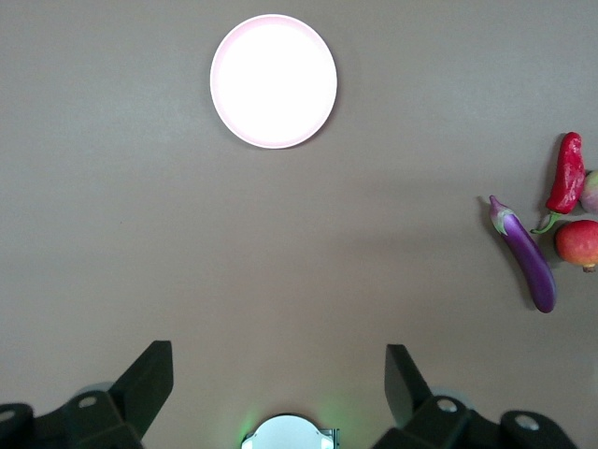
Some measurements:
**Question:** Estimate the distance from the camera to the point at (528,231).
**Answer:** 65.0 cm

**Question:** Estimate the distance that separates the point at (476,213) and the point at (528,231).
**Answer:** 10.3 cm

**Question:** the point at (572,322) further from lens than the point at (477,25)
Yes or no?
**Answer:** yes

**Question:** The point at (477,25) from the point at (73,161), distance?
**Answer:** 70.3 cm

